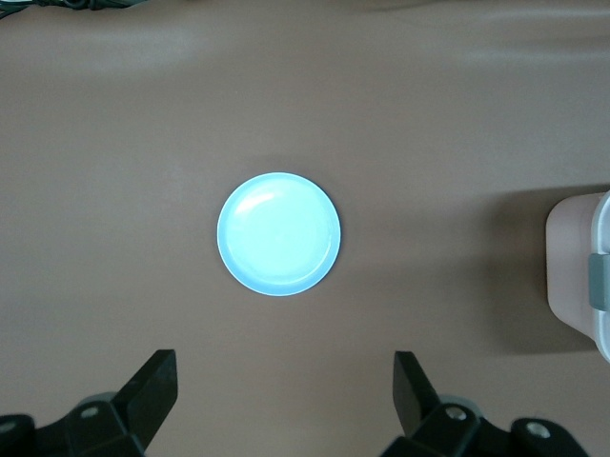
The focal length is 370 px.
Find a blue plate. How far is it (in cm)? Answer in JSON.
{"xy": [279, 234], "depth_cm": 56.5}
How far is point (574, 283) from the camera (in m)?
0.483
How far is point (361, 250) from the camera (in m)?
0.568
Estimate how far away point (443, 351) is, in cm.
57.6
